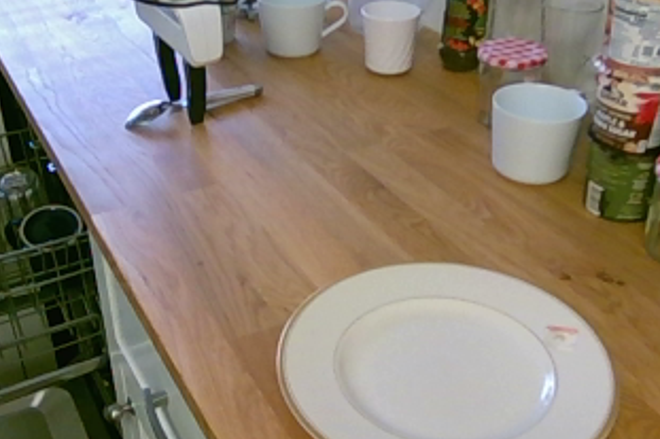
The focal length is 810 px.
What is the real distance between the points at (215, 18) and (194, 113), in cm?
14.0
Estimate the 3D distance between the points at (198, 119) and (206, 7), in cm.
15.9
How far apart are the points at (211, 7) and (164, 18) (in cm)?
8.8
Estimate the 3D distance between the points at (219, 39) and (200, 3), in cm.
4.4
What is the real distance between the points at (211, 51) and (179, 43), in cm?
4.7
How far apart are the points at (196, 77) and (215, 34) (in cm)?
7.5
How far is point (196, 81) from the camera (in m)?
0.963
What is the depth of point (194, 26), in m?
0.886
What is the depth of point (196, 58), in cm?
90.2
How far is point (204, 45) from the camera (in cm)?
90.0
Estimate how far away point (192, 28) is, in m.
0.886
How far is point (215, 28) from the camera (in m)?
0.898
